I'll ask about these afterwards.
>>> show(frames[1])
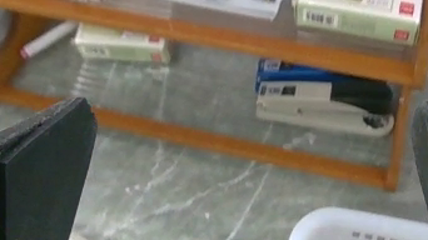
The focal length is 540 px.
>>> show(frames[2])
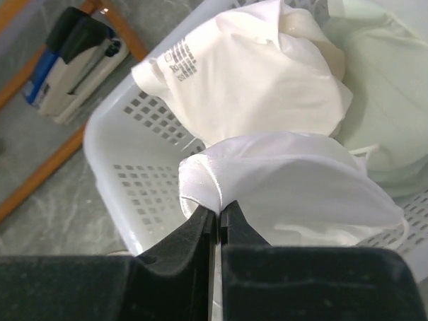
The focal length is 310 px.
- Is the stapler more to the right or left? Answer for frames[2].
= left
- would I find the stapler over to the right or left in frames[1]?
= right
